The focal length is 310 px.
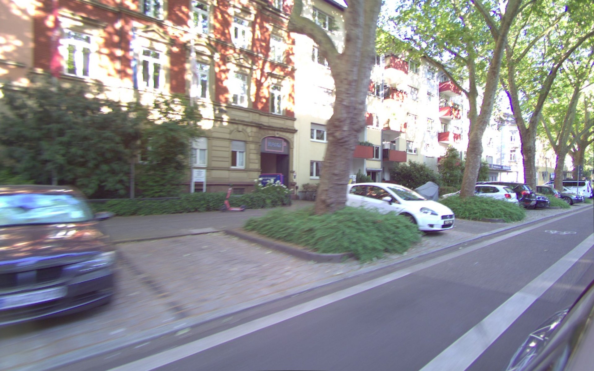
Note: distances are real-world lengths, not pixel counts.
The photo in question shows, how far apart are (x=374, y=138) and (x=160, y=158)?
1996 centimetres

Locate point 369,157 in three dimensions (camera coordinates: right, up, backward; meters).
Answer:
(6.74, 2.11, -27.20)

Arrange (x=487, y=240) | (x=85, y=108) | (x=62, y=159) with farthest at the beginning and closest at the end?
(x=85, y=108) > (x=62, y=159) > (x=487, y=240)

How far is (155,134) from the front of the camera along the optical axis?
39.8ft

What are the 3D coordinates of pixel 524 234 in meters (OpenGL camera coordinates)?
(6.99, -1.53, -9.26)

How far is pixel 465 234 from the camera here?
9.09 metres

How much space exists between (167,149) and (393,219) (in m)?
9.36

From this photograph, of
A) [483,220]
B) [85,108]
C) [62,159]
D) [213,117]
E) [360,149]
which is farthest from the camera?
[360,149]

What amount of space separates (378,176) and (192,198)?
19.8 m

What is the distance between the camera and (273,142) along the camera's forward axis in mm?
20538

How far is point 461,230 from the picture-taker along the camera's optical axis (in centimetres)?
978

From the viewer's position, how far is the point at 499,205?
42.1ft

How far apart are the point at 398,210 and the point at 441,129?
106ft

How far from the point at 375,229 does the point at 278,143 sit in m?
14.8

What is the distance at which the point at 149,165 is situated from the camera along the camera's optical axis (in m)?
12.4

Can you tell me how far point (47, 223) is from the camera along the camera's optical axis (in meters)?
4.00

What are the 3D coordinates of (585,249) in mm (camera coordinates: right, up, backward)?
(6668, -1479, -7001)

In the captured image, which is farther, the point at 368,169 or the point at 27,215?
the point at 368,169

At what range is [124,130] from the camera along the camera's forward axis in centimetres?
1099

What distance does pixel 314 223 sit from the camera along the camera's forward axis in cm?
674

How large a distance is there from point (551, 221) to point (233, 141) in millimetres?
15621

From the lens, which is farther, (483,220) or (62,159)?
(483,220)

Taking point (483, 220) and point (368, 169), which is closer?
point (483, 220)
